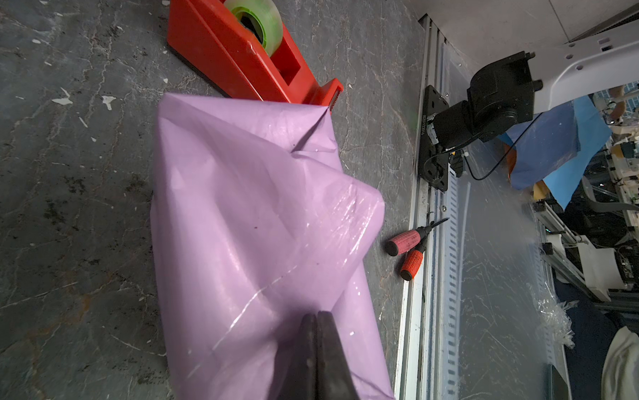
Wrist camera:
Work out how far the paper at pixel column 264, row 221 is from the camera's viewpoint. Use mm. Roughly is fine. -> Approx. 87 mm.
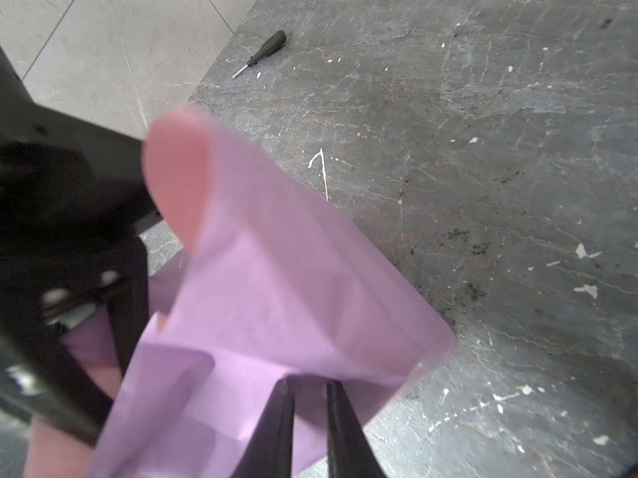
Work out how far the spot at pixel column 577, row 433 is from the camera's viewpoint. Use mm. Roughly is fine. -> Approx. 165 mm.
